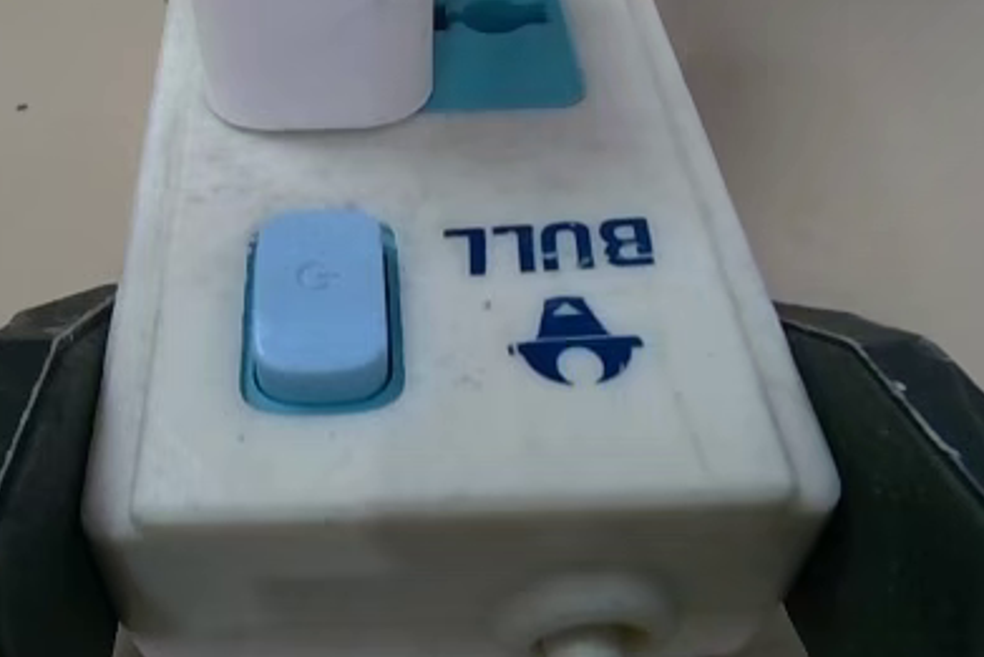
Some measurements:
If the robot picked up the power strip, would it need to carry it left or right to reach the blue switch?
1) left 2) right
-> 1
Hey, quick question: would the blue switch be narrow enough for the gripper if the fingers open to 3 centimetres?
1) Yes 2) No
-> 1
